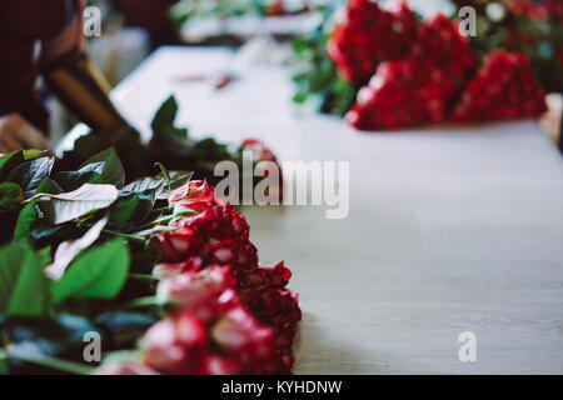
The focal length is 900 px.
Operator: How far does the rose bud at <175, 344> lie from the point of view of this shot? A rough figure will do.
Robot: The rose bud at <175, 344> sits about 63 cm away.
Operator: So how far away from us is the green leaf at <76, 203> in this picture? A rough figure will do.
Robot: I'd say 78 cm.
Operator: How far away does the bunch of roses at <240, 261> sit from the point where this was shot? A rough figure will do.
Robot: The depth is 81 cm.
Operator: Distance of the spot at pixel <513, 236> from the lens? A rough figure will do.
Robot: The depth is 113 cm.
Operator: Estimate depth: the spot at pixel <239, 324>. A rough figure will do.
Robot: Around 66 cm.
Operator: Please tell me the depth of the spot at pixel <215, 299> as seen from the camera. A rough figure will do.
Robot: About 68 cm.
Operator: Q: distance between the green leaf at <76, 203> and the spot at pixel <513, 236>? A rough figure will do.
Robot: The distance is about 59 cm.
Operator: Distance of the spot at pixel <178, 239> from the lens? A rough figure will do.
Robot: The camera is 77 cm from the spot at pixel <178, 239>.
